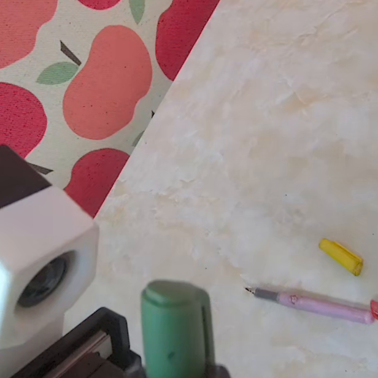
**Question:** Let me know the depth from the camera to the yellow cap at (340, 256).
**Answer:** The depth is 36.8 centimetres.

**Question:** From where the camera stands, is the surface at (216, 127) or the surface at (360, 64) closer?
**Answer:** The surface at (360, 64), it seems.

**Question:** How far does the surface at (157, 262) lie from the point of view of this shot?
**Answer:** That's 53.8 centimetres.

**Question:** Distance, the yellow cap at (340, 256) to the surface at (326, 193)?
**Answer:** Somewhere around 6.7 centimetres.

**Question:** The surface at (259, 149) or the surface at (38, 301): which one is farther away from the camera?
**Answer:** The surface at (259, 149) is more distant.

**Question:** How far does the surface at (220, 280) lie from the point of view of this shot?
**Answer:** 45.9 centimetres, roughly.

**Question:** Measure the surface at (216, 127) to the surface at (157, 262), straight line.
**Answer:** Looks like 18.5 centimetres.

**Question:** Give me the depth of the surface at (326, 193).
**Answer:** It's 41.1 centimetres away.

